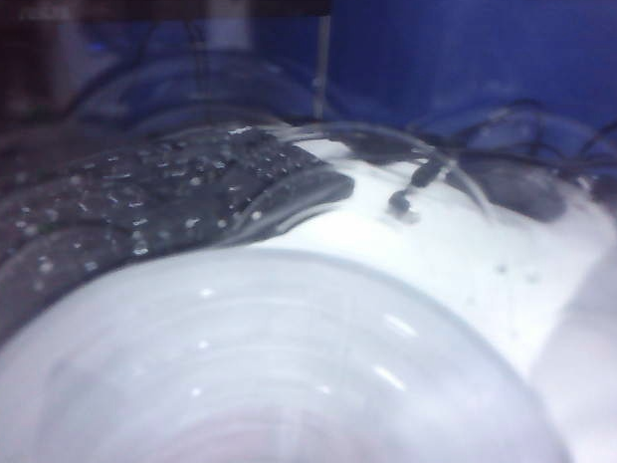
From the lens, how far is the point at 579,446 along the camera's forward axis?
7.67 inches

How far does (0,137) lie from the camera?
0.32 m

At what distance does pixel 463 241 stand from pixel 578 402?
14.7 cm

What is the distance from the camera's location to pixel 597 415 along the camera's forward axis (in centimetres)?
21.0

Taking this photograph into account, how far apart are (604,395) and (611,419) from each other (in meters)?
0.01

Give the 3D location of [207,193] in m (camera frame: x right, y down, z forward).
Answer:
(-0.072, -0.027, 0.325)

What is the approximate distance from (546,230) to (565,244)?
22mm

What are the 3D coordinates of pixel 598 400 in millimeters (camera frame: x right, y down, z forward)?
(141, 82, 217)

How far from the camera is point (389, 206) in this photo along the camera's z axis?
1.264ft

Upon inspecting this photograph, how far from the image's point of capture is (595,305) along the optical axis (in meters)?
0.28

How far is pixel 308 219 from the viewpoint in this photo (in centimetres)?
35.6

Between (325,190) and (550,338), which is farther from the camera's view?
(325,190)

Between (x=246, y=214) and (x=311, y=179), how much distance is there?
8.2 centimetres

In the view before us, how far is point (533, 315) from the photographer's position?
0.27 metres

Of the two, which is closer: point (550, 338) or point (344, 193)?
point (550, 338)

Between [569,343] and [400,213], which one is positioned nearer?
[569,343]

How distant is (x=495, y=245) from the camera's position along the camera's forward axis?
1.118 feet

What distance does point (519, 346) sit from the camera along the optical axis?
0.25 metres

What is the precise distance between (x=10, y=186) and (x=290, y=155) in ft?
0.67

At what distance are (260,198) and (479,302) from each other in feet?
0.55

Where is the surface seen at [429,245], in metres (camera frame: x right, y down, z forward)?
(0.090, 0.010, 0.334)
